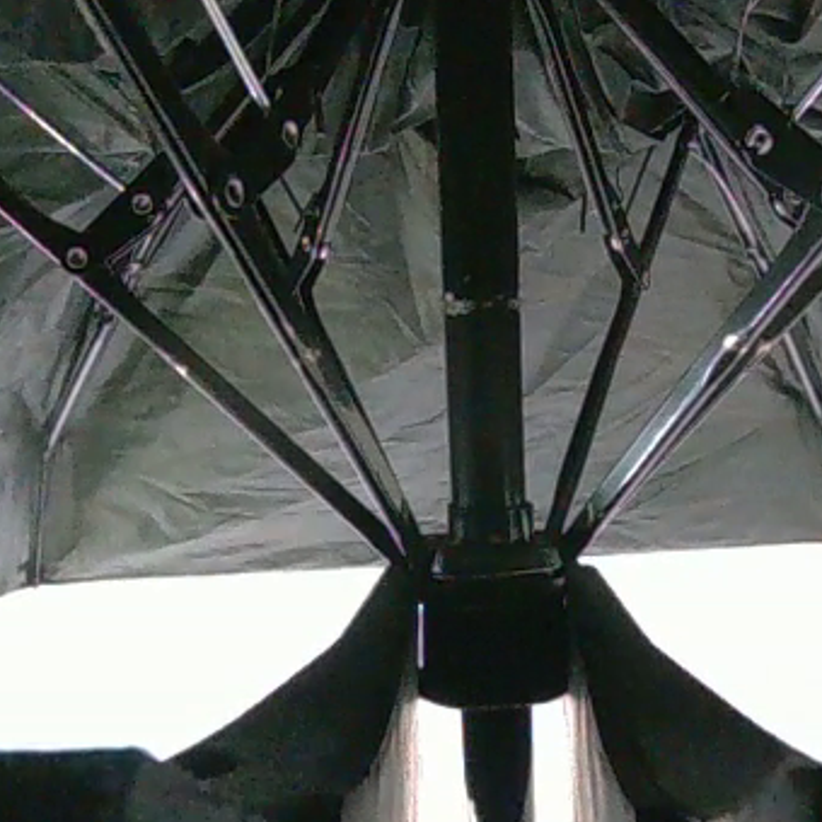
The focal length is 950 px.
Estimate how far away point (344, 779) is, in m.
0.07
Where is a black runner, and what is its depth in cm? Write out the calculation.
Pixel: (496, 629)
Opposite edges: (494, 581), (494, 704)
Size in pixels = 704 - 581 = 123 px
Actual size ≈ 1.7 cm
Distance = focal length * actual size / size in pixels = 950 * 1.7 / 123 = 13.1 cm
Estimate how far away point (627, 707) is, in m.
0.09
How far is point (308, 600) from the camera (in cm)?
68.8
